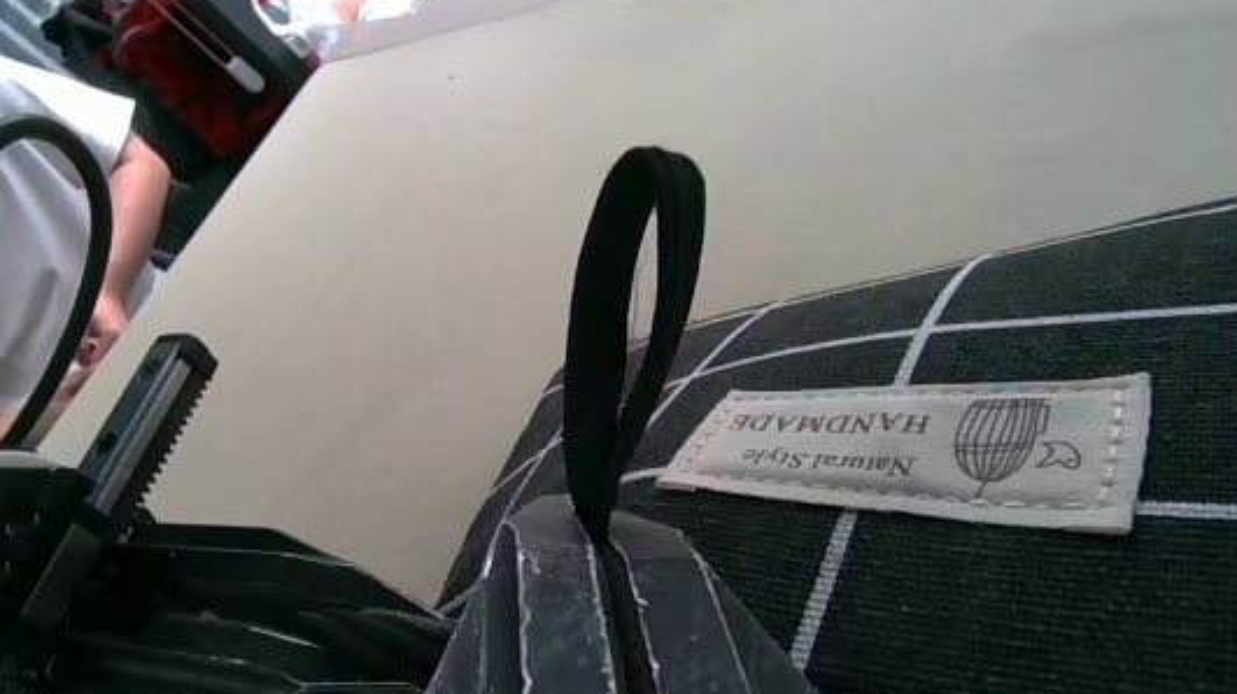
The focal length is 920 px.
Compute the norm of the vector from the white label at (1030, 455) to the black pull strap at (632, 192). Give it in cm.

Looks like 6.2 cm.

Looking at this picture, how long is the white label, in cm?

About 6.4 cm, I think.

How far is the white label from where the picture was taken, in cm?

Maybe 11.0 cm.

